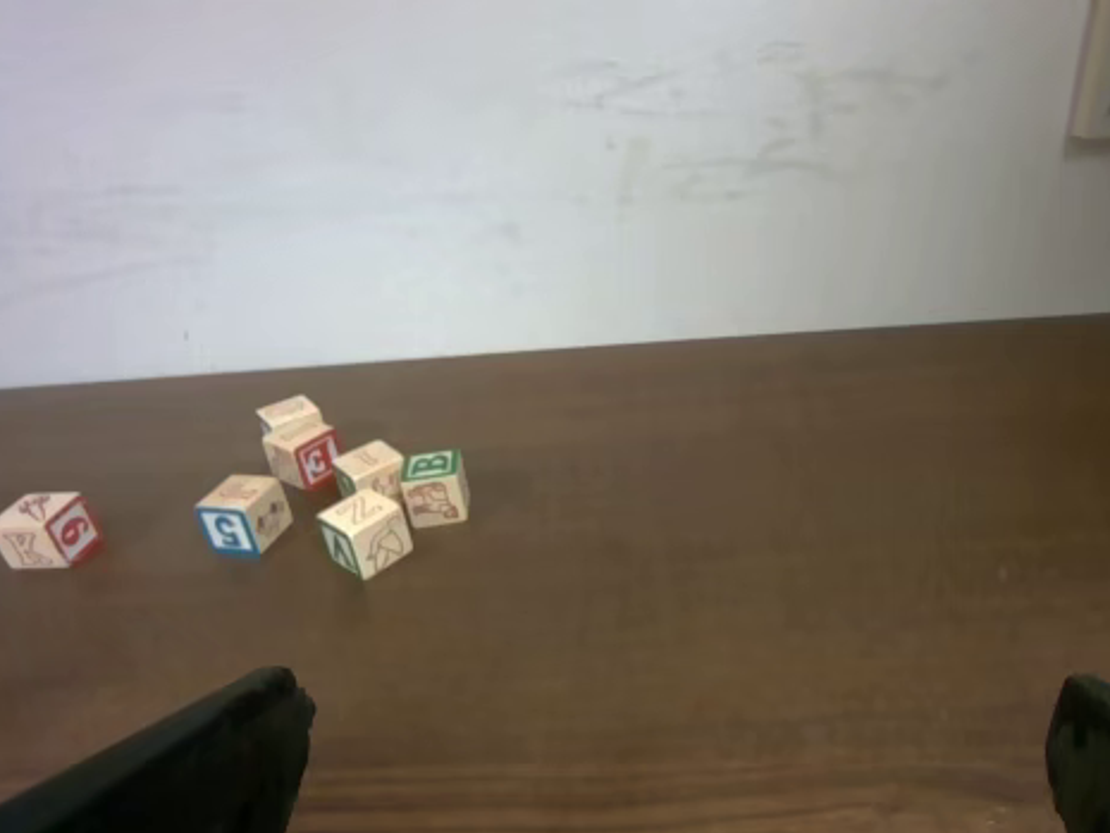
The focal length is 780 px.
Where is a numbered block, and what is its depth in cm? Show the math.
Location: (46, 535)
Edges: (26, 498), (64, 567)
Apparent span = sqrt((64 - 26)^2 + (567 - 498)^2) = 79 px
True span: about 4.3 cm
Depth = focal length * true span / apparent span = 780 * 4.3 / 79 = 42.5 cm
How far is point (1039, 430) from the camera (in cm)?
48.3
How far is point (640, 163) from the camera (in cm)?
56.4
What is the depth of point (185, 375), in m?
0.623
